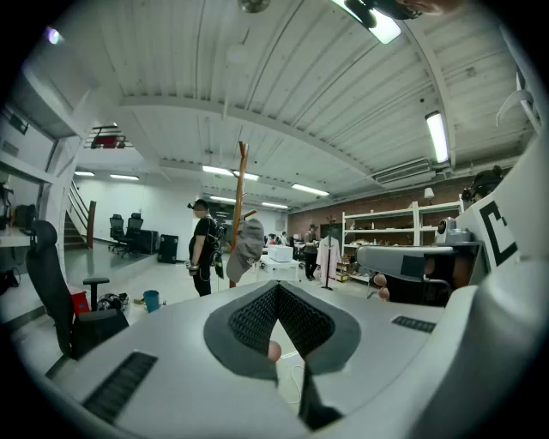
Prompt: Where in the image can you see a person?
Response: <203, 249>

